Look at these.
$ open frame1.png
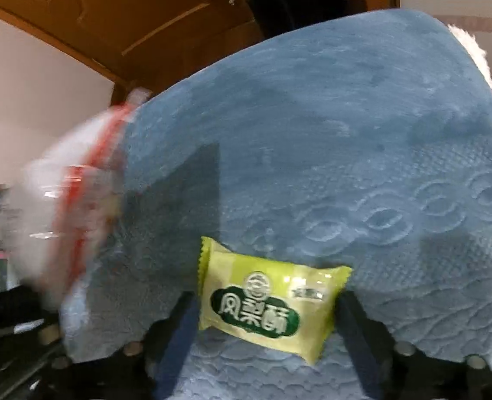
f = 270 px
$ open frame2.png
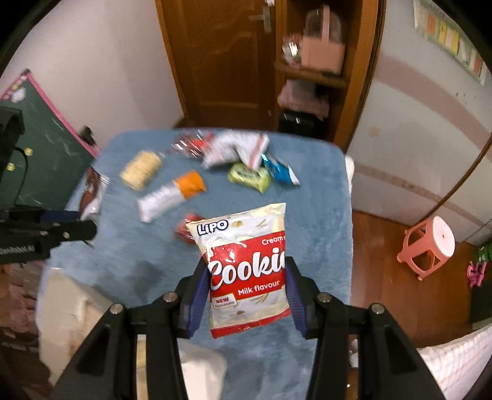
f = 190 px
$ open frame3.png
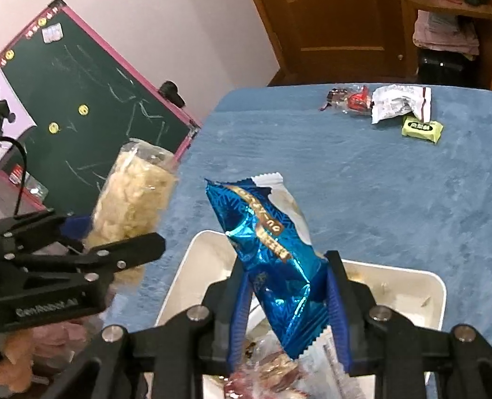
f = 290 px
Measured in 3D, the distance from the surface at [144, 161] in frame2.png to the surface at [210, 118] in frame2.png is 140 cm.
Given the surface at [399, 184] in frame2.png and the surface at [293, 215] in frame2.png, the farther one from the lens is the surface at [399, 184] in frame2.png.
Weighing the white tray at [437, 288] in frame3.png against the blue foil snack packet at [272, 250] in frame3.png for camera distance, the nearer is the blue foil snack packet.
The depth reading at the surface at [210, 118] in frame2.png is 154 cm.
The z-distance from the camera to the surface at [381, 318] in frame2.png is 5 cm.
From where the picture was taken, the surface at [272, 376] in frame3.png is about 28 cm away.
